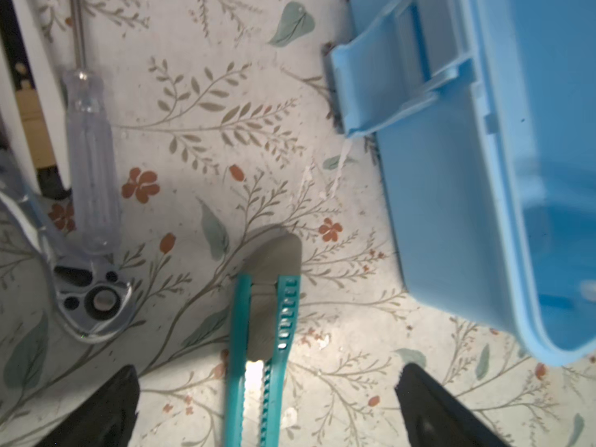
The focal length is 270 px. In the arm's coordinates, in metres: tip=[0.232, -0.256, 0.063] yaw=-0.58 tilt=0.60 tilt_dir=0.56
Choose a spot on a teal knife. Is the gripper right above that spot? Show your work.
Teal knife: pixel (261, 317)
Spot straight below the gripper: (243, 342)
Gap right in the picture ≈ 0.008 m
Gap up in the picture ≈ 0.011 m
Picture right, in the arm's axes = (cos(yaw), sin(yaw)) = (cos(-0.58), sin(-0.58)) = (0.836, -0.548)
Picture up, in the arm's axes = (-sin(yaw), cos(yaw)) = (0.548, 0.836)
Move = gap right × picture right + gap up × picture up = 0.008 × (0.836, -0.548) + 0.011 × (0.548, 0.836) = (0.013, 0.005) m
Goal = tip + move = (0.232, -0.256) + (0.013, 0.005) = (0.245, -0.251) m
Distance to move = √(0.013² + 0.005²) = 0.014 m
Lined up (within 0.02 m)? 0.014 < 0.02, so yes
